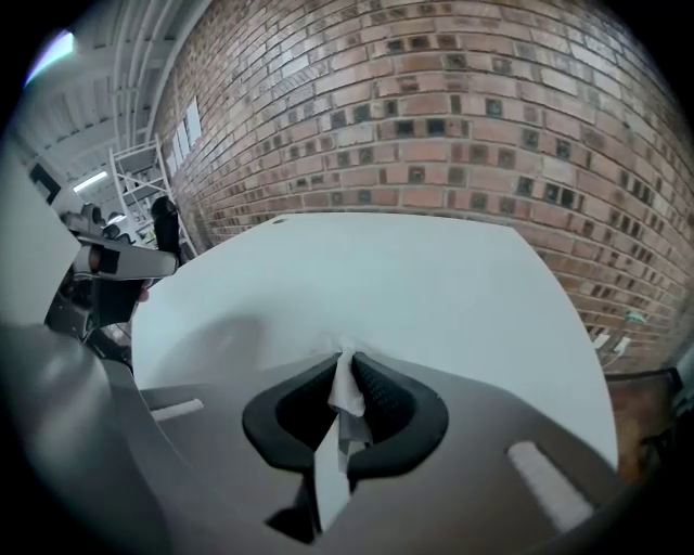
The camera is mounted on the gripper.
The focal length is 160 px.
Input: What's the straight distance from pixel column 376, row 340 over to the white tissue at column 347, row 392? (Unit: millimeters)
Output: 53 millimeters
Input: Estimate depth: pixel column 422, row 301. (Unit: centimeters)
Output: 16.5 centimeters
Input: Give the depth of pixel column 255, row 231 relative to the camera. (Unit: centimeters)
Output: 48.9 centimeters
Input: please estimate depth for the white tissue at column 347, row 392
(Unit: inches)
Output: 3.6 inches
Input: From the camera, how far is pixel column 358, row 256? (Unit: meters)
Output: 0.262 meters
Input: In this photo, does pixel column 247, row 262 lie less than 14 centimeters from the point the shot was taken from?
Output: no
